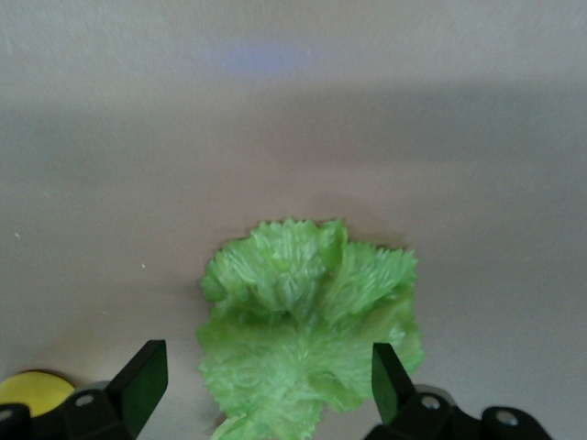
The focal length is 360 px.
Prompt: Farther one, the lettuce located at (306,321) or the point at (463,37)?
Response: lettuce located at (306,321)

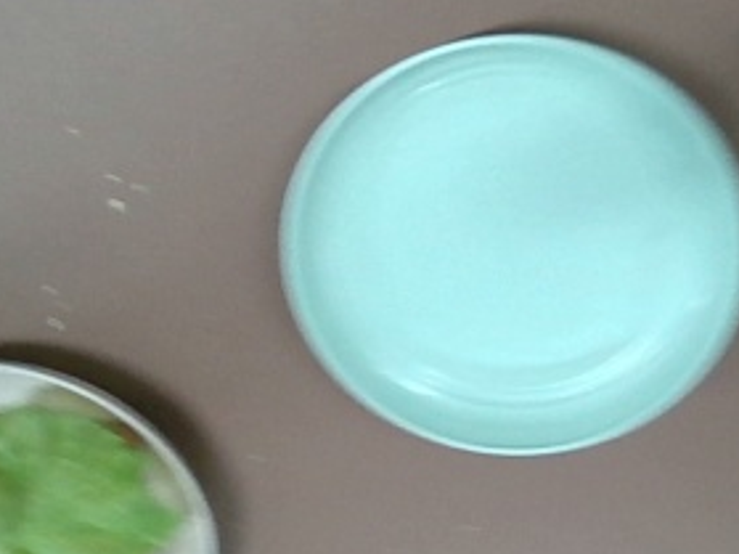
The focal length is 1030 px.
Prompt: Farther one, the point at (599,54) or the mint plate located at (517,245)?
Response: mint plate located at (517,245)

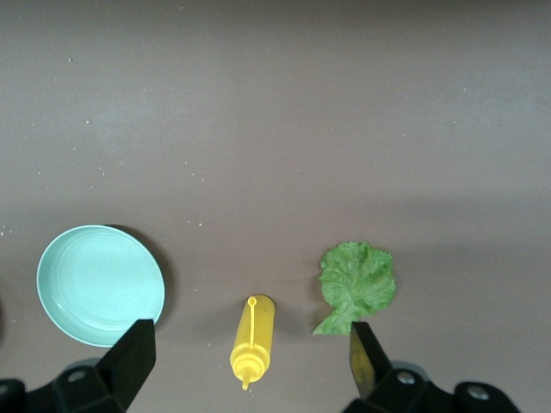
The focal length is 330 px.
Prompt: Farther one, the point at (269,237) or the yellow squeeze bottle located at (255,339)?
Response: point at (269,237)

